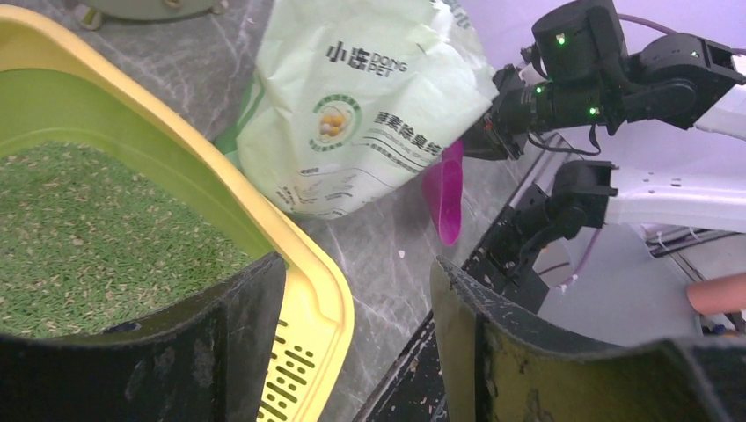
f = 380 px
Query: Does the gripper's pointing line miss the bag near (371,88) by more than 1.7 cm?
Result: Yes
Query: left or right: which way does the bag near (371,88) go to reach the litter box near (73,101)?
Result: Left
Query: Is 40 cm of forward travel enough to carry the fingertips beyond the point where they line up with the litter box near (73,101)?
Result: Yes
